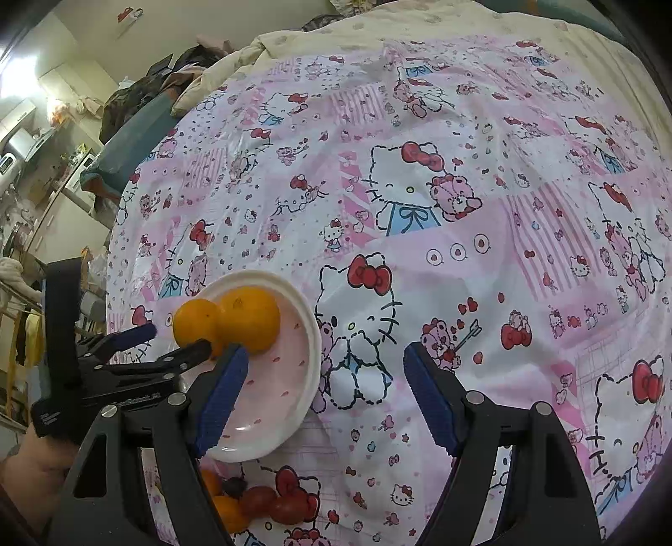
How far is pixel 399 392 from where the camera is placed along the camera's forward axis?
182 mm

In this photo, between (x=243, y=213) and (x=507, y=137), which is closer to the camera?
(x=507, y=137)

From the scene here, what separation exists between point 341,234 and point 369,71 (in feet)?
1.112

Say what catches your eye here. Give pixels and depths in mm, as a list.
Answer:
- cloth [420, 167]: 254 mm
- pink plate [294, 378]: 221 mm

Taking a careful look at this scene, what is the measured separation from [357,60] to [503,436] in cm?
71.1

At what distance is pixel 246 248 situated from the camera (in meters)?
0.312

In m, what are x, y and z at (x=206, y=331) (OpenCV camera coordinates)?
(-0.117, 0.050, 0.232)

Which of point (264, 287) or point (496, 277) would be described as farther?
point (264, 287)

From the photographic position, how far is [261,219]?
0.320 metres

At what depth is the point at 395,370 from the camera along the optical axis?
0.192 metres

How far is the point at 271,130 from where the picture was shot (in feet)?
1.293

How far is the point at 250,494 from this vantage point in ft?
0.533

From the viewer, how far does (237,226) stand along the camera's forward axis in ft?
1.059

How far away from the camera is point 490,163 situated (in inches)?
7.99

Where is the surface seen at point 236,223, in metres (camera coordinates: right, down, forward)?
(-0.119, -0.074, 0.325)

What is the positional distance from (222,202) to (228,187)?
0.119ft

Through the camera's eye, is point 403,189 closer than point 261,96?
Yes

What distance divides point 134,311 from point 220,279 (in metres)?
0.172
